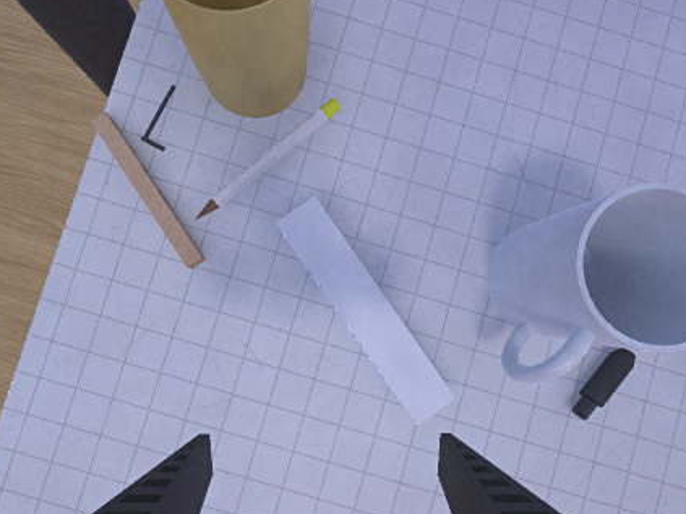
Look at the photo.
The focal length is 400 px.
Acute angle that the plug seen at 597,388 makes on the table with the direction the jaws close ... 49°
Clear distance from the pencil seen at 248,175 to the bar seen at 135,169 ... 9 millimeters
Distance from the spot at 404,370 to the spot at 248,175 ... 162 millimeters
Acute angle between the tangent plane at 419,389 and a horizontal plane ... 0°
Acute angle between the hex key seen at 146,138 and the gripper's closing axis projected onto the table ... 63°
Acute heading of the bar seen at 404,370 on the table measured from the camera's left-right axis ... 55°
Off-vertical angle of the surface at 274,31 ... 0°
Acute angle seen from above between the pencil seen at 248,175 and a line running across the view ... 41°
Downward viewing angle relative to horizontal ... 81°
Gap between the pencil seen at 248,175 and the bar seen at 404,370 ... 33 millimeters
